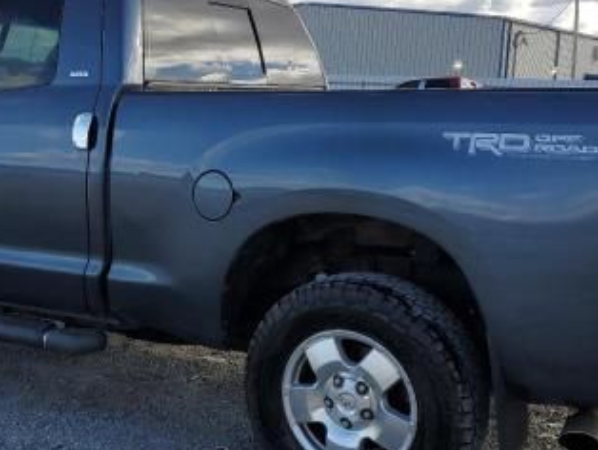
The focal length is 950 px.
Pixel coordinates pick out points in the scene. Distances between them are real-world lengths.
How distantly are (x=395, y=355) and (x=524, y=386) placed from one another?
42 centimetres

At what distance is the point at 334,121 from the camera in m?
3.28

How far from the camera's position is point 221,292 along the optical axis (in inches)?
141

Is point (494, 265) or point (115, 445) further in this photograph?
point (115, 445)

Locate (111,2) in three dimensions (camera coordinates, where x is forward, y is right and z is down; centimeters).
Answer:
(398, -79, -94)

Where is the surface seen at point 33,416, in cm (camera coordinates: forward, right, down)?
(419, -120, 86)

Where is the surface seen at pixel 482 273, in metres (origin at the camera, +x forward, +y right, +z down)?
(3.05, 0.58, 0.15)

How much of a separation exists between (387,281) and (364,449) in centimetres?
59

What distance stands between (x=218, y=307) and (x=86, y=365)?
5.24ft

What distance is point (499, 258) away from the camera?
301cm

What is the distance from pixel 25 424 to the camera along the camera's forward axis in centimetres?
410

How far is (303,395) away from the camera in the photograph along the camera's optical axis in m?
3.35

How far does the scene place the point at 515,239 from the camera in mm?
2968

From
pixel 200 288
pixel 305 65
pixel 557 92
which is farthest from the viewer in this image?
pixel 305 65

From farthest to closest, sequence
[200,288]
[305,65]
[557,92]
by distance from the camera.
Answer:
[305,65] → [200,288] → [557,92]

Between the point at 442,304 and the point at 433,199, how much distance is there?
44 cm

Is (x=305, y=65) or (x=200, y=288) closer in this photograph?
(x=200, y=288)

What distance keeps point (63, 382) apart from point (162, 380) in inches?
19.5

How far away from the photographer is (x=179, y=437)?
402 centimetres

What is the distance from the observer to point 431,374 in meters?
3.09

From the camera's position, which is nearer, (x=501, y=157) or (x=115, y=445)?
(x=501, y=157)

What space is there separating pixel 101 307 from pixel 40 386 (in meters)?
0.98

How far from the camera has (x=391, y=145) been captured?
3.16 m
